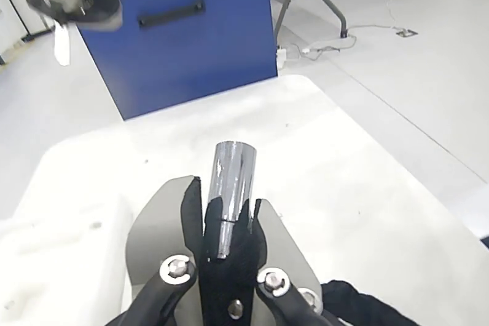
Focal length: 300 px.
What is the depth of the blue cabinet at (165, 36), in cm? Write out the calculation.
Physical size ≈ 40.1 cm
Opposite edges: (92, 58), (270, 6)
Apparent size = √((270 − 92)² + (58 − 6)²) = 185 px
Distance from the camera = focal length × physical size ÷ apparent size = 300 × 40.1 ÷ 185 = 65.0 cm
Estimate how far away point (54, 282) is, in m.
0.33
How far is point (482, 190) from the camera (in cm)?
65.4
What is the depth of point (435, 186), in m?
1.15
